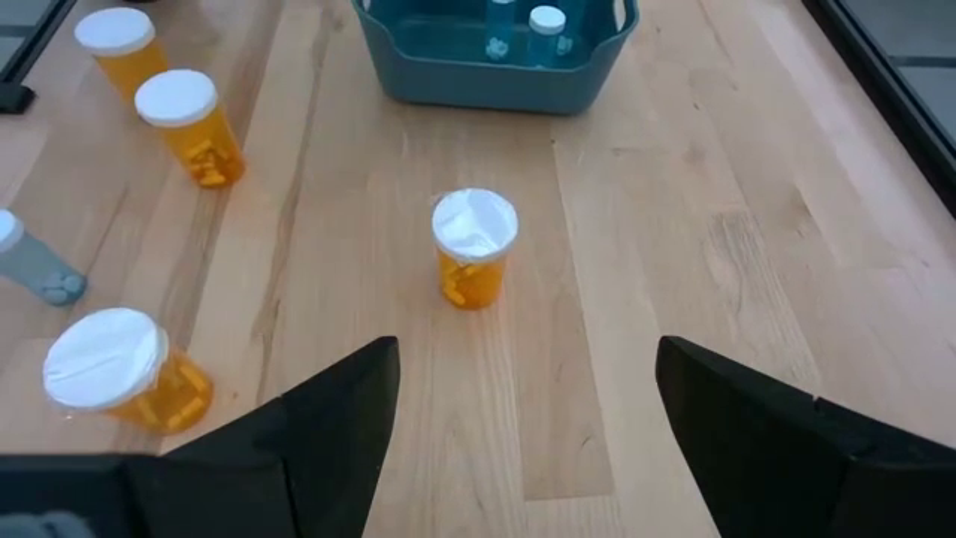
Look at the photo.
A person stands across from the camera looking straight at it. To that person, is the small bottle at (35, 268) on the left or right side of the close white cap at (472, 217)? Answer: right
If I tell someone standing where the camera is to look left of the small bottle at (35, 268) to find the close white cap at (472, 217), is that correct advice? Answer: no
